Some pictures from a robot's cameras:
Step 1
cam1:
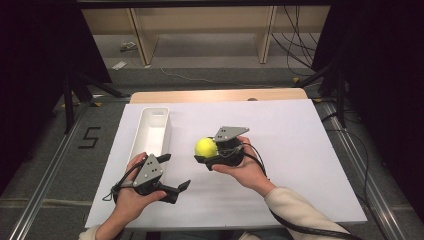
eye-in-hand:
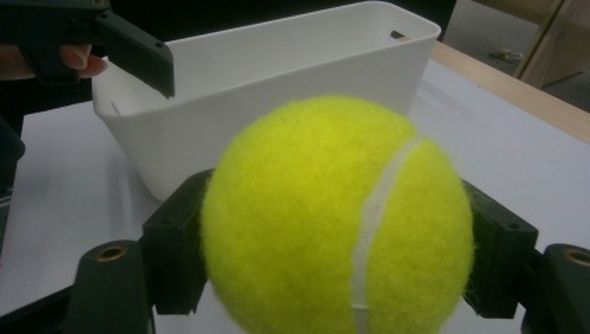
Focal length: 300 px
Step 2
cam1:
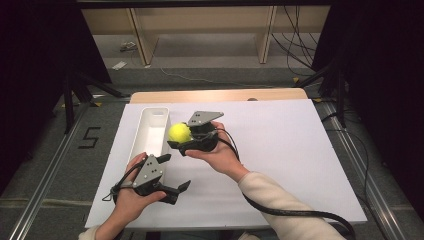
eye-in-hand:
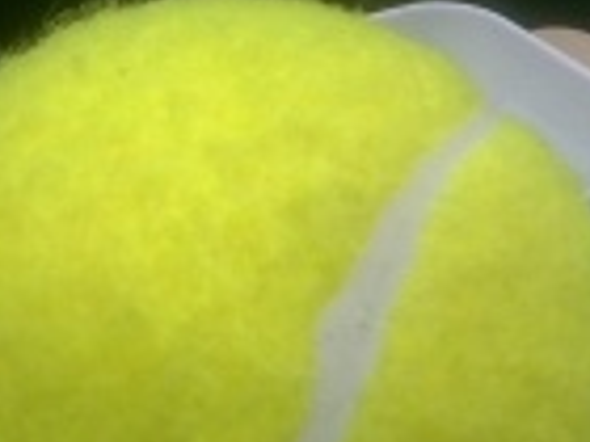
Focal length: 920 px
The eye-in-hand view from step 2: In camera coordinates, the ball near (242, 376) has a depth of 5 centimetres.
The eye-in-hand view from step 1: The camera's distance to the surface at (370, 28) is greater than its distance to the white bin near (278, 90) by 11 centimetres.
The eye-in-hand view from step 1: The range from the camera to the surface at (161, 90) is 15 centimetres.
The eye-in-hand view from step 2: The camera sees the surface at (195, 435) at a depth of 5 centimetres.
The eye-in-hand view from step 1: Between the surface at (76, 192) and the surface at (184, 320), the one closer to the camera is the surface at (184, 320).
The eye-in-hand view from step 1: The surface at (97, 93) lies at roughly 20 centimetres from the camera.
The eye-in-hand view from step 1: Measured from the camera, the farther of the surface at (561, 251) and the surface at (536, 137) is the surface at (536, 137).
